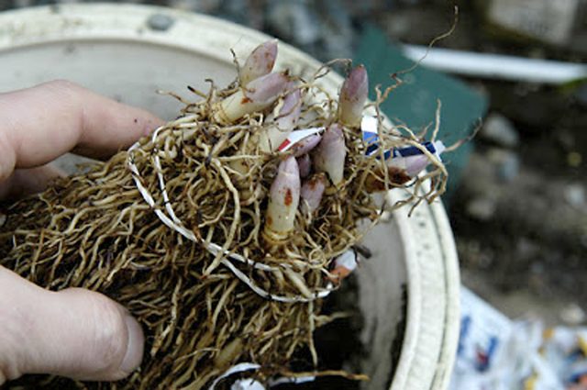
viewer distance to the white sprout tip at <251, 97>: 13.8 inches
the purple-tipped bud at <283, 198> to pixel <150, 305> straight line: 3.0 inches
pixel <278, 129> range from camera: 13.8 inches
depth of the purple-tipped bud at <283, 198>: 13.4 inches
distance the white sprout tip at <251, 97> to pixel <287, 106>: 0.5 inches
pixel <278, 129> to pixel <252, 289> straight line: 2.5 inches
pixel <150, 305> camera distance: 15.0 inches
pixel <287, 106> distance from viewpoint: 13.9 inches
